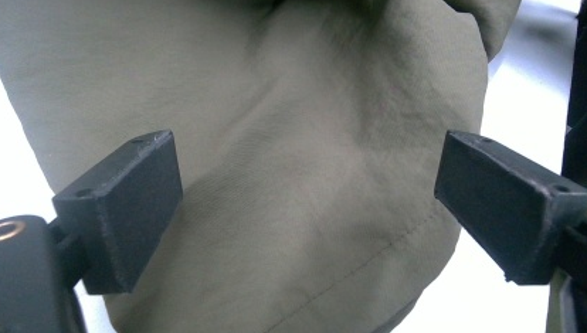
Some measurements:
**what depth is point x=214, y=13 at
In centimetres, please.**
Around 17.6 centimetres

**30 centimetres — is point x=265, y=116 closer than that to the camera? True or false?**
True

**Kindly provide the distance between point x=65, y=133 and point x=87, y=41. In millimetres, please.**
Around 53 millimetres

